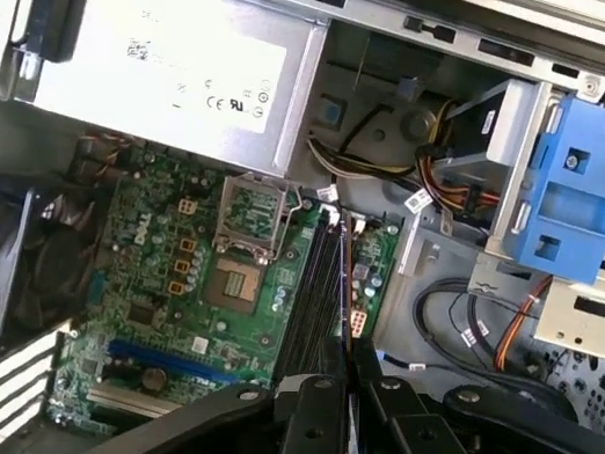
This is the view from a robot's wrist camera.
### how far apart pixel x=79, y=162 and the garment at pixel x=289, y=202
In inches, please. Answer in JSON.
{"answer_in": null}

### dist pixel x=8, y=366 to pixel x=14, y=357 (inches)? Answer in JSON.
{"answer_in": 0.3}

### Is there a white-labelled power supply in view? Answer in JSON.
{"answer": true}

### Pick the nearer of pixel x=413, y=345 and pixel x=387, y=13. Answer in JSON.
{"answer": "pixel x=387, y=13"}

